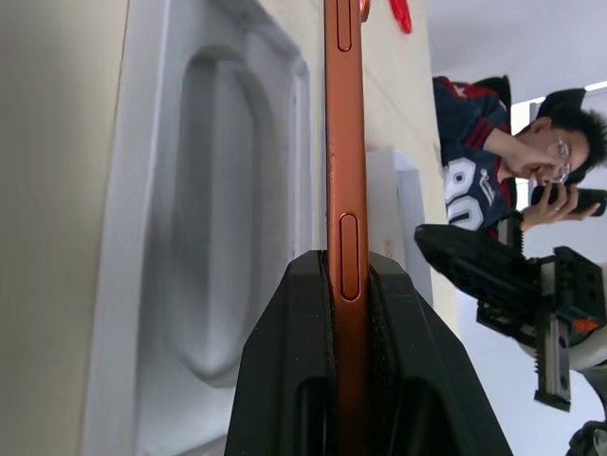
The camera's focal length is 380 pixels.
1. How far into the scene is the spot at x=119, y=315, counting from the camera? Measure in centimetres.
roughly 11.1 cm
2. How far does the camera sit from the seated person at x=504, y=161? Measure in centimetres.
roughly 105.0 cm
3. What is the Euclidean distance between the spot at x=215, y=321 and the seated person at x=504, y=161? Measure in centimetres.
roughly 111.0 cm
4. Is the spot at x=141, y=219 more remote from the camera than the spot at x=347, y=359?
yes
5. How far back from the lens is the spot at x=309, y=24? Measure in centimetres.
roughly 25.9 cm
